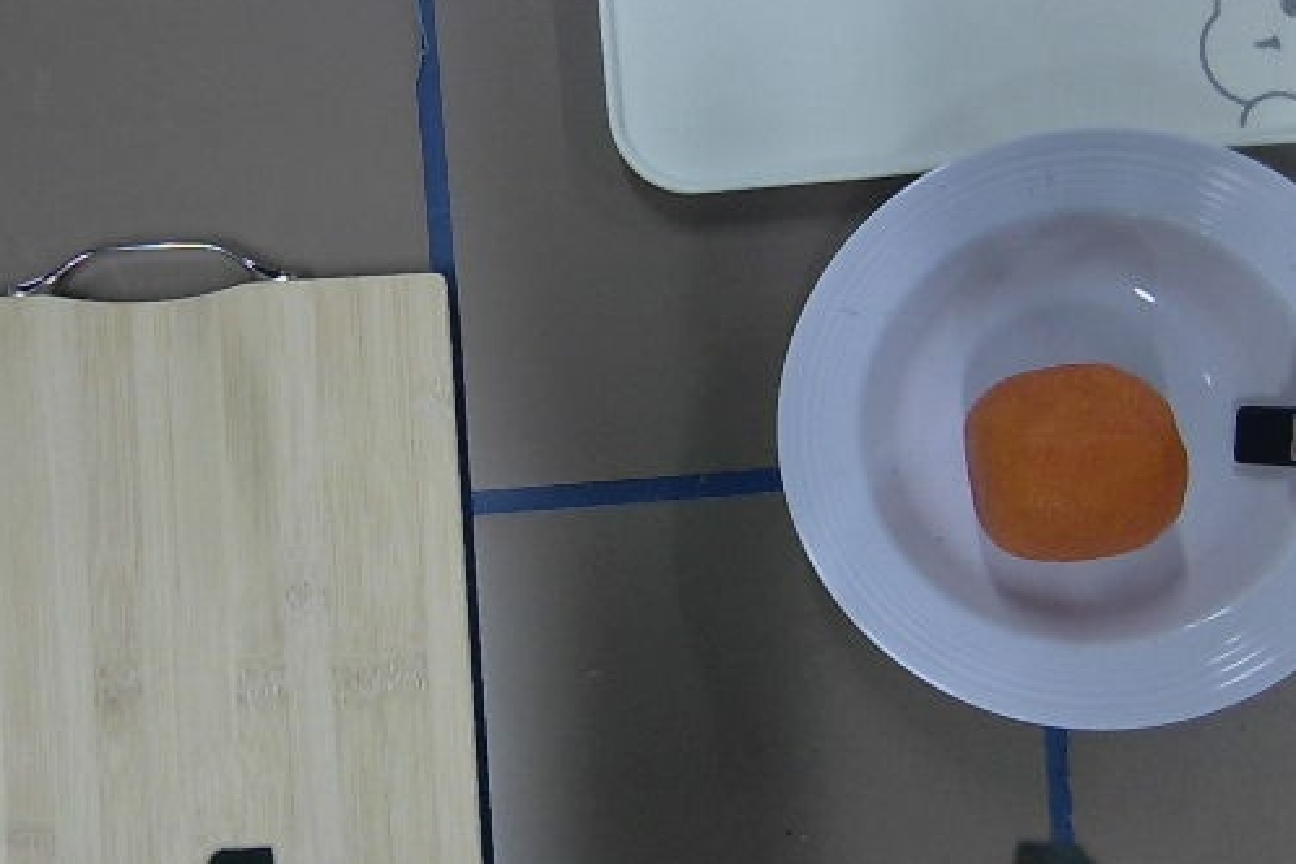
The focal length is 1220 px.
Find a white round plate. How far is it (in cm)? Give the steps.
Position in the image: (1167, 258)
Edges: (1072, 134), (1072, 727)
Apparent size = 727 - 134 = 593 px
Real size ≈ 23.1 cm
Distance = focal length × real size / apparent size = 1220 × 23.1 / 593 = 47.5 cm
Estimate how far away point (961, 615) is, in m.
0.493
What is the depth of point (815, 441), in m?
0.477
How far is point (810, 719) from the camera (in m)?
0.509
